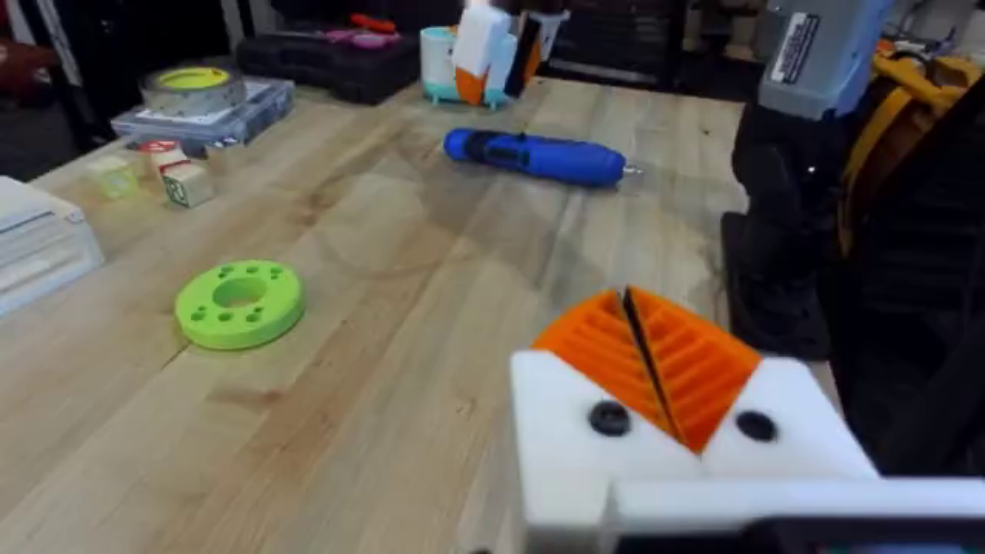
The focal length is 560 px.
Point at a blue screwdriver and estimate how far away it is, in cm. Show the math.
Location: (587, 163)
Edges: (447, 136), (634, 173)
Size in pixels = sqrt((634 - 447)**2 + (173 - 136)**2) = 191 px
Physical size ~ 22.2 cm
Depth = focal length * physical size / size in pixels = 560 * 22.2 / 191 = 65.1 cm
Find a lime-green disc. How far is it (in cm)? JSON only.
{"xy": [240, 302], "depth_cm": 43.2}
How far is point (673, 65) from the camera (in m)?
1.65
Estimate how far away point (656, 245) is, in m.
0.53
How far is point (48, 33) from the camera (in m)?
2.14
